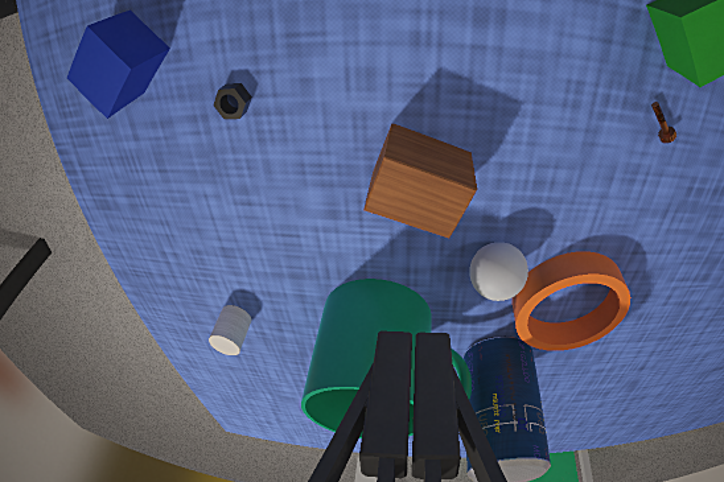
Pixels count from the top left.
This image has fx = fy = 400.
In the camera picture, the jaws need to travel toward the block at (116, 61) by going up.
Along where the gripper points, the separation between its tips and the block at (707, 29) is 8.7 centimetres.
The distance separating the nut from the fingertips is 19.0 centimetres.
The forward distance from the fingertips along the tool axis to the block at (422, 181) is 11.1 centimetres.
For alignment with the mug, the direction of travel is left.
